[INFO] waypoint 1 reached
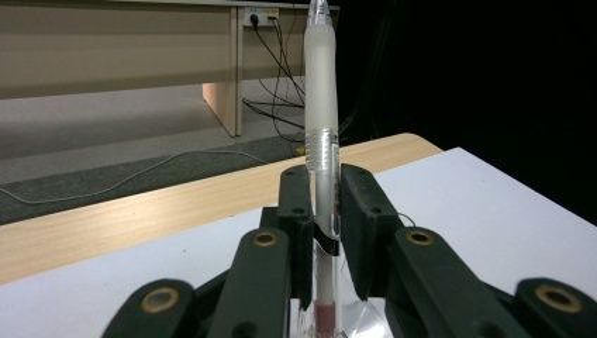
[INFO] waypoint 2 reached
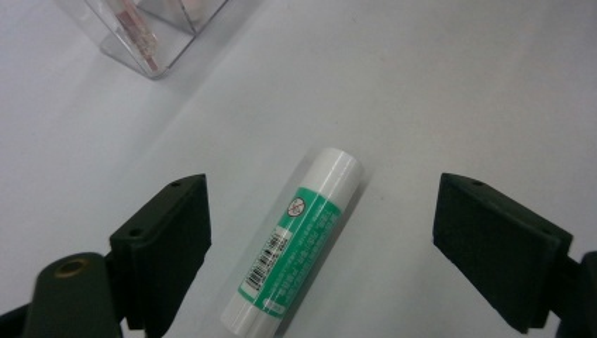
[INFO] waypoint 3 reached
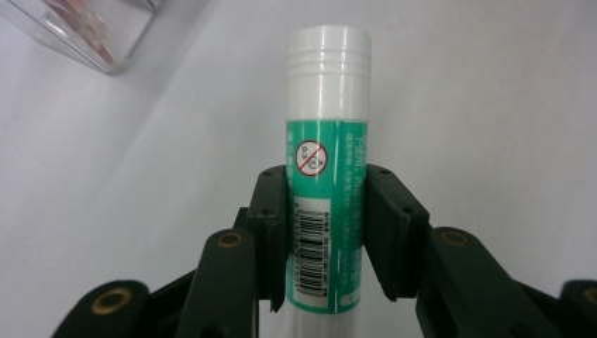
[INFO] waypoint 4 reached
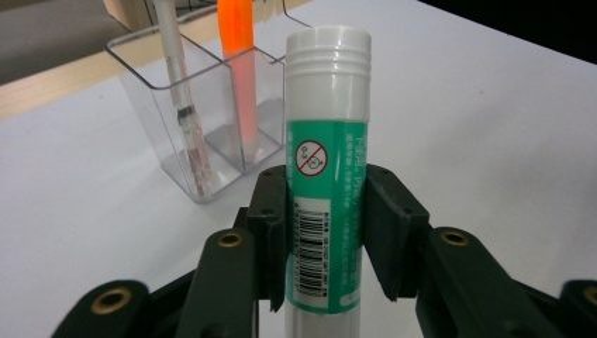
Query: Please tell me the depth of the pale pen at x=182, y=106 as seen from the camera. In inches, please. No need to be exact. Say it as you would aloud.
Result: Six inches
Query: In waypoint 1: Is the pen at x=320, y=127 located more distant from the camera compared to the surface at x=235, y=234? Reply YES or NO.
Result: NO
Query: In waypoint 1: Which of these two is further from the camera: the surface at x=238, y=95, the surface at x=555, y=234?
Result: The surface at x=238, y=95
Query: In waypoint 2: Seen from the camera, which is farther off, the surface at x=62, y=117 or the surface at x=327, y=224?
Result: The surface at x=62, y=117
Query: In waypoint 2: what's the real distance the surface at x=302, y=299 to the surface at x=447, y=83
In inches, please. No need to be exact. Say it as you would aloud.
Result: Six inches
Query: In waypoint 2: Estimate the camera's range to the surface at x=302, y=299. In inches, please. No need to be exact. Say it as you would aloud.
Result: Six inches
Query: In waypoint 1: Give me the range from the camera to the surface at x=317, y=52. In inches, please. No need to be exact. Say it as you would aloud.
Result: Four inches
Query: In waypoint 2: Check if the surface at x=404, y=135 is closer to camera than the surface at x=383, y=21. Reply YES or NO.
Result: YES
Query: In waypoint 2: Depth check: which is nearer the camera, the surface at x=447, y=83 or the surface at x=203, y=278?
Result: The surface at x=203, y=278
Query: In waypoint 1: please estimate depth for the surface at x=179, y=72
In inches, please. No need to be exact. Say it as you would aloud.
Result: Fifty-eight inches
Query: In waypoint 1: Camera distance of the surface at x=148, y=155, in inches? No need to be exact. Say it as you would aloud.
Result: Fifty-nine inches
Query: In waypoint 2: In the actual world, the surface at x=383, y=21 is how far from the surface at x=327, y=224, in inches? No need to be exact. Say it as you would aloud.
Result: Six inches
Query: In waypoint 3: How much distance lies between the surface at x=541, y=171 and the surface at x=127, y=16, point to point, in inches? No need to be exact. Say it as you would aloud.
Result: Nine inches
